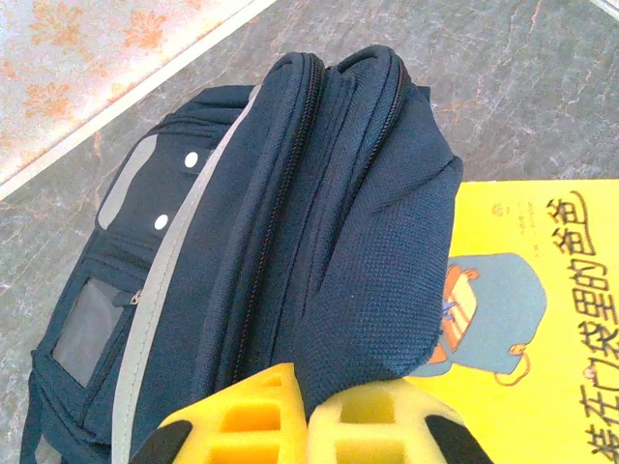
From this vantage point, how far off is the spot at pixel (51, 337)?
32.9 cm
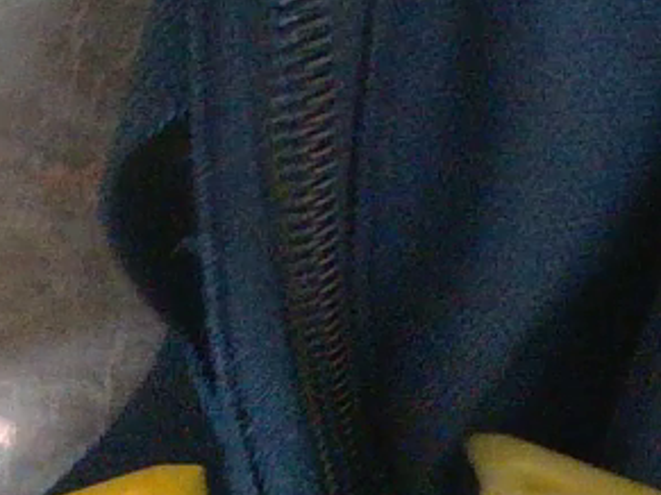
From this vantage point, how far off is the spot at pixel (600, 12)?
10.3 cm
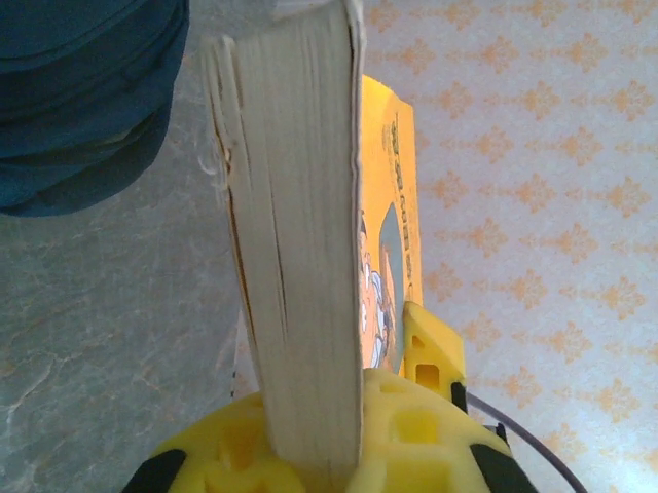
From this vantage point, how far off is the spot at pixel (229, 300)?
54.0 cm
